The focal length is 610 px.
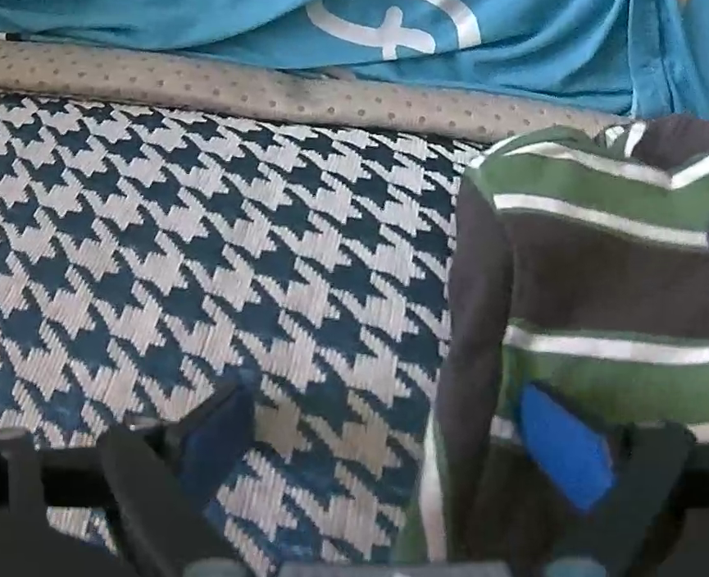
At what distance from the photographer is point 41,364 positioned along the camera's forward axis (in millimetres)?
168

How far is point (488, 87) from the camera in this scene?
261mm

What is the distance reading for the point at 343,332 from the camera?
7.32 inches

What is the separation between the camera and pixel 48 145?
0.22 m

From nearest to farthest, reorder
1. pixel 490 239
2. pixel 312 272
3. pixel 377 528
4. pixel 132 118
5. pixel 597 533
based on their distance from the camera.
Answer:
pixel 597 533 → pixel 377 528 → pixel 490 239 → pixel 312 272 → pixel 132 118

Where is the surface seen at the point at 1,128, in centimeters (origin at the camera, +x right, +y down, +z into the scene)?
(-15.4, -6.6, 22.7)

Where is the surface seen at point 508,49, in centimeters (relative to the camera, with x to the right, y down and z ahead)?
(6.8, -10.5, 25.0)

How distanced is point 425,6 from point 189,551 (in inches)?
9.55

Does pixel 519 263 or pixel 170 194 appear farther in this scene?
pixel 170 194

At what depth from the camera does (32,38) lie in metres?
0.26

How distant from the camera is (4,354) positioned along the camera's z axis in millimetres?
167

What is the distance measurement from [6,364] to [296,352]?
0.298ft

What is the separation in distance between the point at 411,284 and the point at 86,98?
17.0 centimetres

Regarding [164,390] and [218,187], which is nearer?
[164,390]

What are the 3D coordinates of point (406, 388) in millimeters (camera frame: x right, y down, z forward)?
(15, 29, 177)

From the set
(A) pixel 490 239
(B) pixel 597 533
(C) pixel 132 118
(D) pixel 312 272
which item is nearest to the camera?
(B) pixel 597 533

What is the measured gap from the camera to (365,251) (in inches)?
8.12

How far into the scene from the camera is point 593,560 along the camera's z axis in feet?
0.20

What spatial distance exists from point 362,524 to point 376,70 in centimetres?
19.4

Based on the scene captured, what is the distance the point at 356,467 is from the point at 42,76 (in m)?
0.22

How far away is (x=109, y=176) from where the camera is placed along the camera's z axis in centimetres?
21.6

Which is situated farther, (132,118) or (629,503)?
(132,118)

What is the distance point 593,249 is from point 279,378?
0.10 metres
